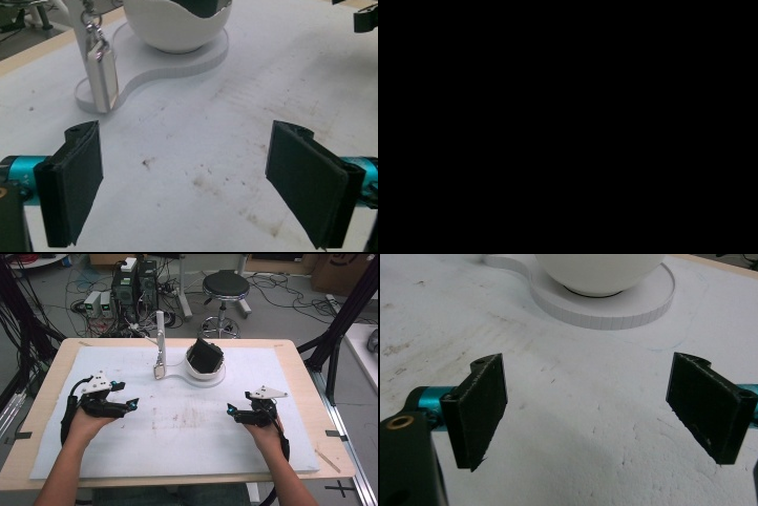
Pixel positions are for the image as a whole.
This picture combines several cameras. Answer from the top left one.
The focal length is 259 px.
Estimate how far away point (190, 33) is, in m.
0.292
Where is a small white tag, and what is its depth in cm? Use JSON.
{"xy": [102, 76], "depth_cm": 25.3}
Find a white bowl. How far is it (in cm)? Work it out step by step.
Pixel: (177, 23)
Endpoints: (130, 23), (225, 23)
Apparent size = 225 − 130 = 95 px
Real size ≈ 11.2 cm
Depth = focal length × real size / apparent size = 259 × 11.2 / 95 = 30.5 cm
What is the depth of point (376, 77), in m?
0.316
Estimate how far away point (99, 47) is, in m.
0.243
